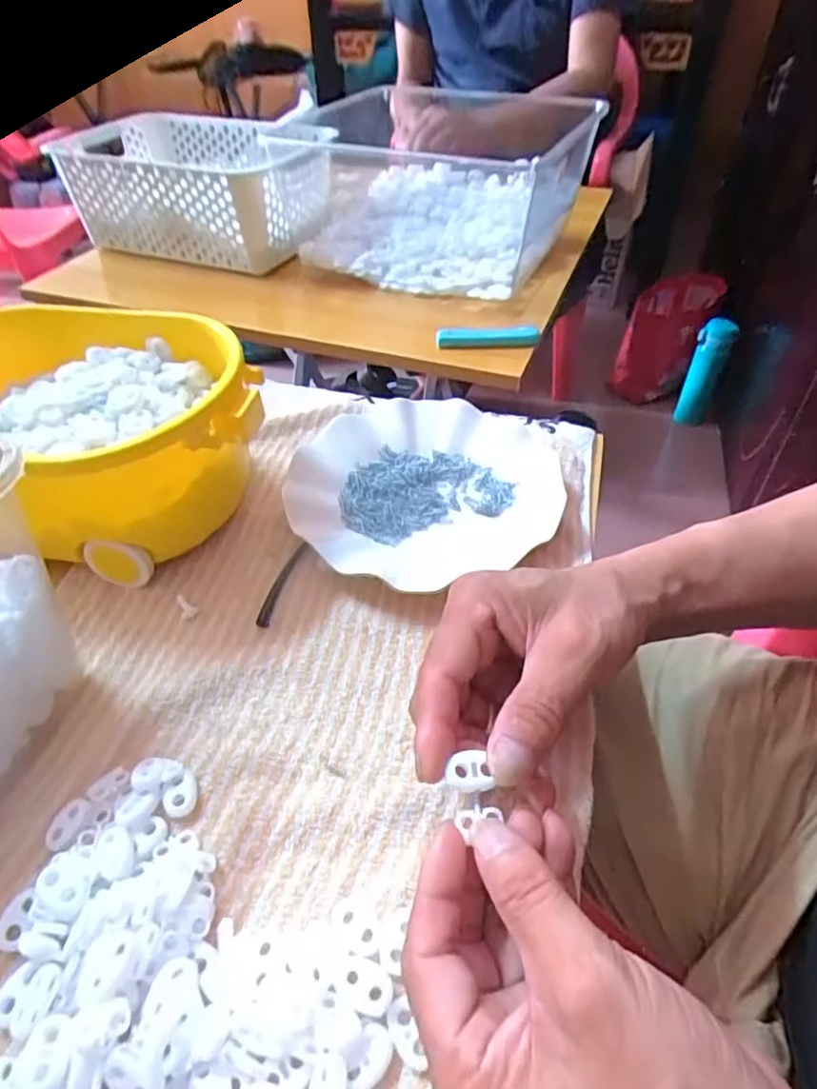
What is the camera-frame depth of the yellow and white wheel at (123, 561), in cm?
36.8
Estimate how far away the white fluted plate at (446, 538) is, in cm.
42.6
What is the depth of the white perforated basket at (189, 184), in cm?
75.0
